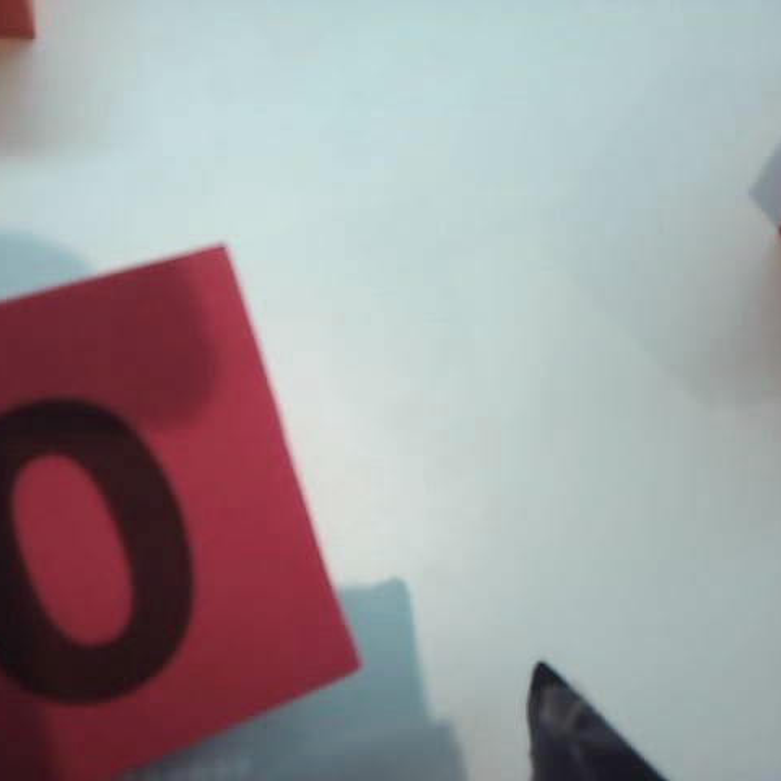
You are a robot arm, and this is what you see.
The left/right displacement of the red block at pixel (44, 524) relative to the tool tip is 17 mm to the left.
